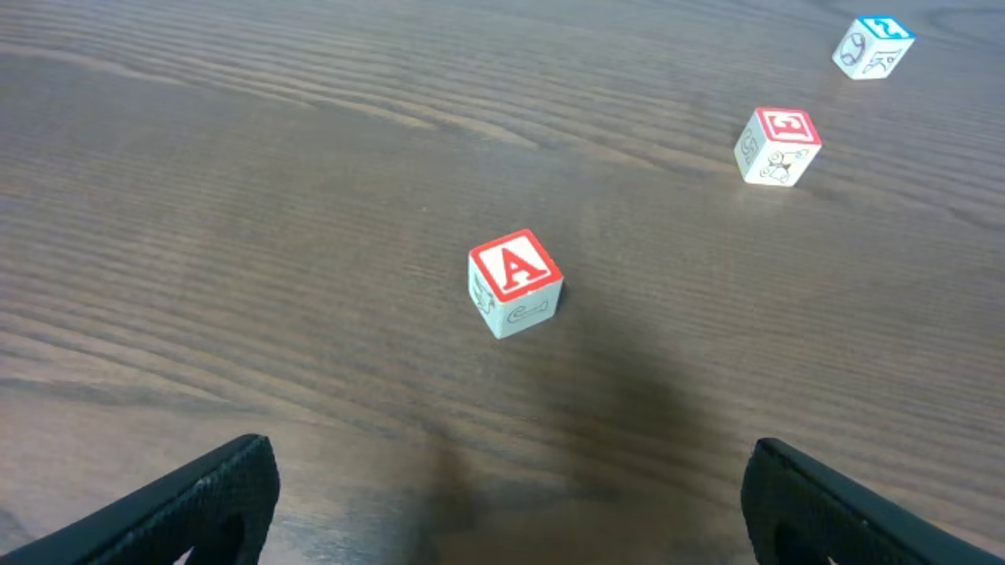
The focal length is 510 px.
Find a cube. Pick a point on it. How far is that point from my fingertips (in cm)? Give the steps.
Where the fingertips would meet: pixel (500, 463), depth ≈ 9.5 cm
Cube: pixel (514, 275), depth ≈ 20.6 cm
Ahead = object depth - fingertip depth = 20.6 - 9.5 = 11.1 cm
Right of the fingertips ≈ 0.4 cm
Down from the fingertips ≈ -3.7 cm
Distance = √(ahead² + right² + down²) = √(11.1² + 0.4² + (-3.7)²) = 11.7 cm
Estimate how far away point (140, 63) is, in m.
0.319
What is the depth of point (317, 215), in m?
0.258
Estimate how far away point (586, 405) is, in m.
0.210
